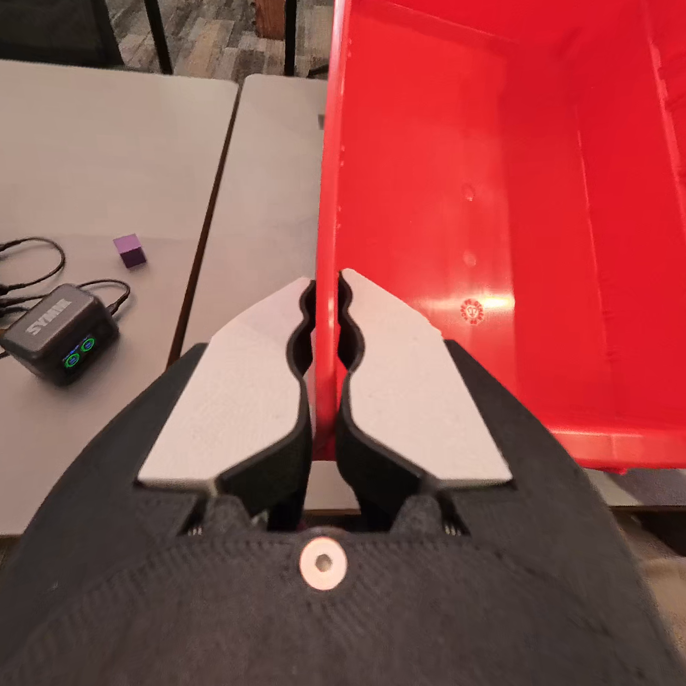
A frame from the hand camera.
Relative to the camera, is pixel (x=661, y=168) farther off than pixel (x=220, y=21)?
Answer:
no
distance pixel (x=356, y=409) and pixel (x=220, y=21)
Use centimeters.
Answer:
337.1
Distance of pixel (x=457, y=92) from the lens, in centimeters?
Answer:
23.6
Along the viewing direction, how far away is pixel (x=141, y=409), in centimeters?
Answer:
7.5
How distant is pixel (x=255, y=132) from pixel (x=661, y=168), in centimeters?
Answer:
54.8
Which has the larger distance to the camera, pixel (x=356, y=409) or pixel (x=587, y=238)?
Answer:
pixel (x=587, y=238)
